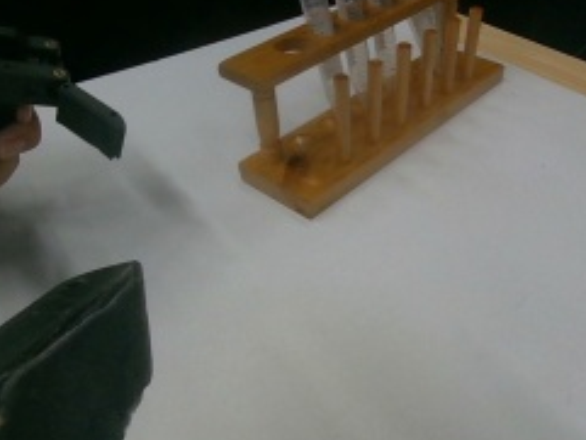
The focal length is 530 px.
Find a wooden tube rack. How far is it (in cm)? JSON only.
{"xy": [312, 161], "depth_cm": 35.2}
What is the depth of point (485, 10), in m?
1.50
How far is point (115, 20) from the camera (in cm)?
71.8
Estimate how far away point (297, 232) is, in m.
0.33
